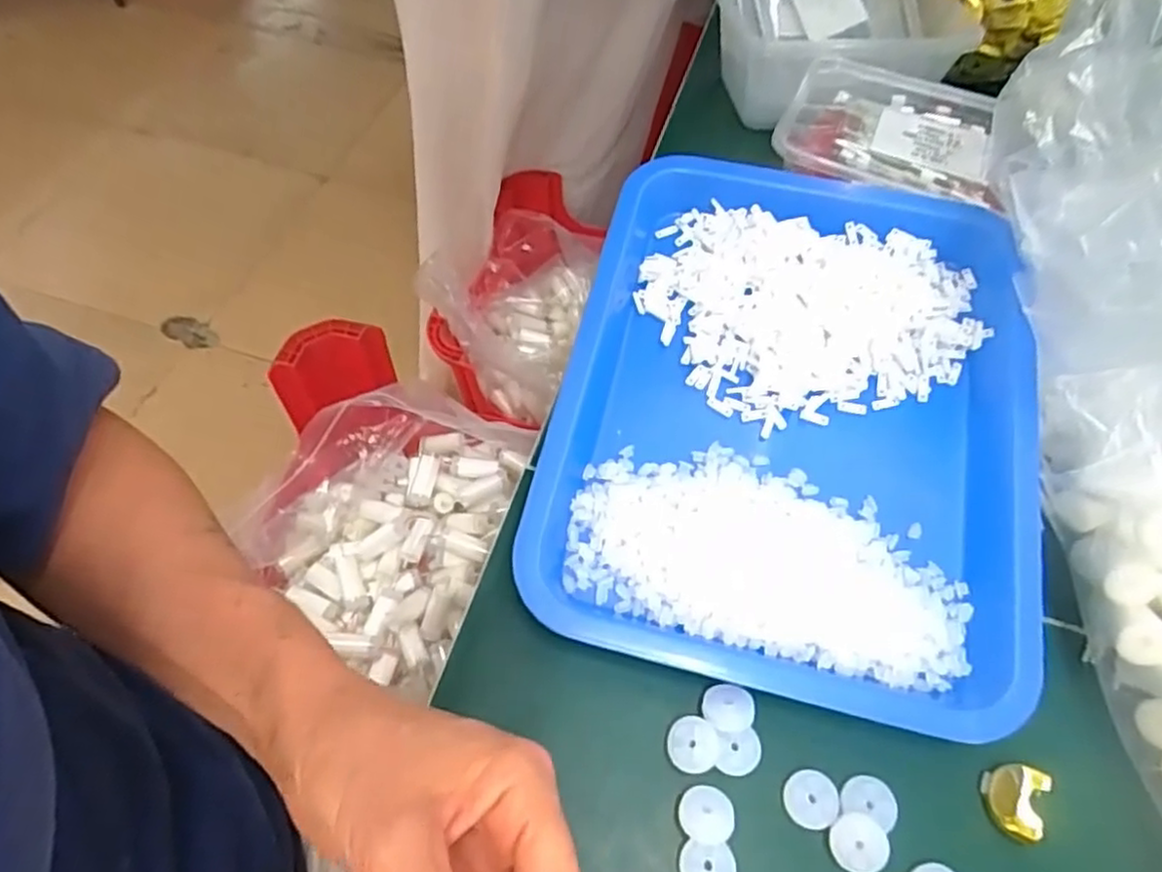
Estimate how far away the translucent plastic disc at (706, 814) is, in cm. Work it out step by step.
Edges: (706, 785), (706, 844)
Actual span ≈ 2.3 cm
Apparent span = 844 - 785 = 59 px
Focal length ≈ 710 px
Depth = focal length × actual span / apparent span = 710 × 2.3 / 59 = 27.7 cm
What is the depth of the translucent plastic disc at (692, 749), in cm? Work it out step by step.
Edges: (692, 715), (692, 774)
Actual span ≈ 2.4 cm
Apparent span = 774 - 715 = 59 px
Depth = focal length × actual span / apparent span = 710 × 2.4 / 59 = 28.9 cm
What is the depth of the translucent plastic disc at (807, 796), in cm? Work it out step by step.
Edges: (811, 769), (811, 830)
Actual span ≈ 2.4 cm
Apparent span = 830 - 769 = 61 px
Depth = focal length × actual span / apparent span = 710 × 2.4 / 61 = 27.9 cm
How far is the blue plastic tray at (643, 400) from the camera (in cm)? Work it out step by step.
Edges: (779, 171), (779, 696)
Actual span ≈ 26.4 cm
Apparent span = 696 - 171 = 525 px
Depth = focal length × actual span / apparent span = 710 × 26.4 / 525 = 35.7 cm
